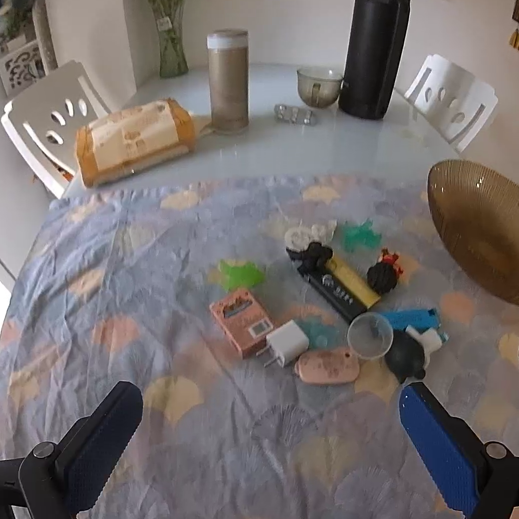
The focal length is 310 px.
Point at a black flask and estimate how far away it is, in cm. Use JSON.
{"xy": [377, 46], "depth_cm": 42.3}
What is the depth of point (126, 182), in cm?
41.7
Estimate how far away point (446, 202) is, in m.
0.390
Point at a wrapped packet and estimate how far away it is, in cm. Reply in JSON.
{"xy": [136, 138], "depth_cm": 39.4}
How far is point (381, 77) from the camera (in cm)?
47.6
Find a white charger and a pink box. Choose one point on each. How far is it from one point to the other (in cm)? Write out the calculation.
White charger: pixel (286, 347), depth ≈ 25.9 cm
Pink box: pixel (240, 320), depth ≈ 27.8 cm
Gap in the image plane ≈ 4.6 cm
Depth gap = 27.8 − 25.9 = 1.9 cm
Straight-line distance = √(gap in the image plane² + depth gap²) = √(4.6² + 1.9²) = 5.0 cm
